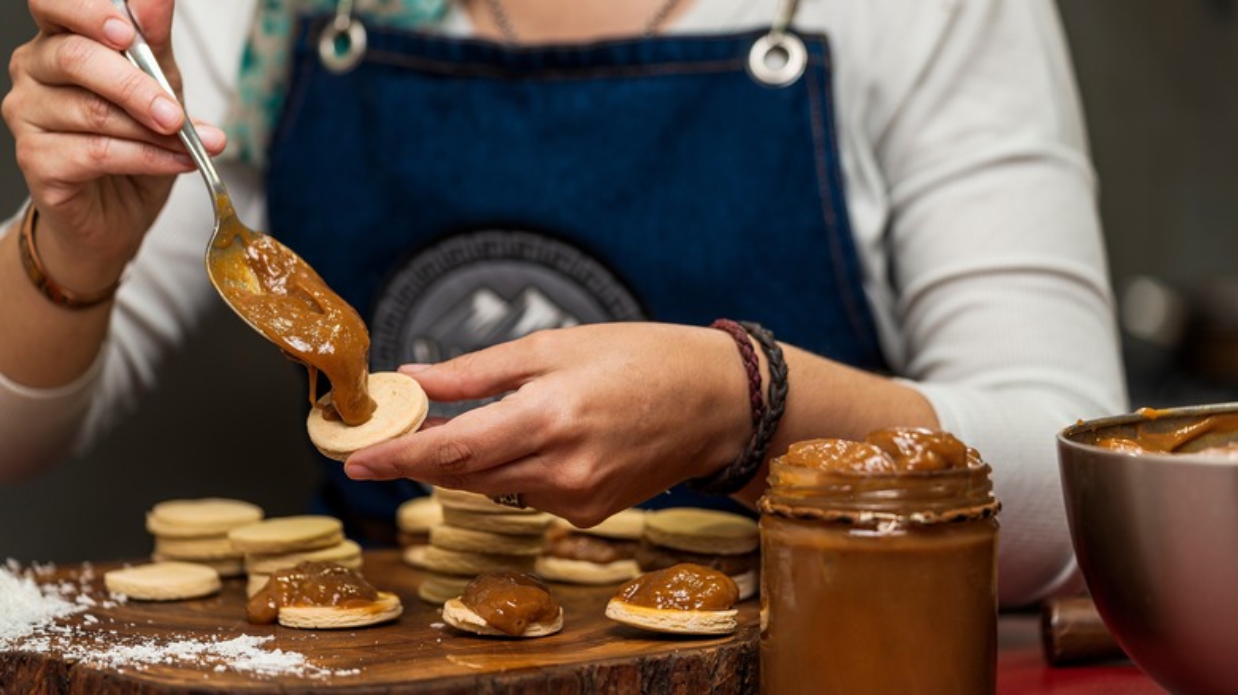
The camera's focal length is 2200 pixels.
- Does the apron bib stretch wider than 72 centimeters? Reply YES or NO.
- NO.
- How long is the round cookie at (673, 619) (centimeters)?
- Roughly 5.0 centimeters.
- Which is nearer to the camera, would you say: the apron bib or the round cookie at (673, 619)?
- The round cookie.
